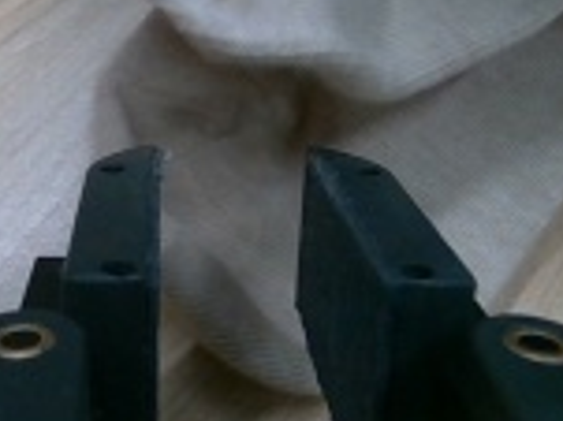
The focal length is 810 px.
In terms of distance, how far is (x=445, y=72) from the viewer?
0.111 meters

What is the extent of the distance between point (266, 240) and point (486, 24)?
0.140 feet

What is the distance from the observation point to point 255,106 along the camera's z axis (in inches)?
5.00

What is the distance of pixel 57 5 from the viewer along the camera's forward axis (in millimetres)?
152

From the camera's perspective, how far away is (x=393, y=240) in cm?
8.0

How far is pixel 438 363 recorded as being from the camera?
7.6 centimetres

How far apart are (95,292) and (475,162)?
76 millimetres

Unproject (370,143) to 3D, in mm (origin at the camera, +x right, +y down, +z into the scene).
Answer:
(13, -10, 124)

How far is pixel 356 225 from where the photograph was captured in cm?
8.3

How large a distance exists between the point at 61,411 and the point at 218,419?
0.204 feet

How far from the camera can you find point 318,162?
0.310ft

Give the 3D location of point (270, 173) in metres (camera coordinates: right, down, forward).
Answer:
(-0.002, -0.006, 0.126)

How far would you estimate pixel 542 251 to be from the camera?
0.136 m

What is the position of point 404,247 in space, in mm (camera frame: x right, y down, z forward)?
(11, 3, 79)

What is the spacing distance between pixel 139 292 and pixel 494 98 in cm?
8.1

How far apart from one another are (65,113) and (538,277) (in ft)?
0.271

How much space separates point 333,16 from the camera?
0.098 metres
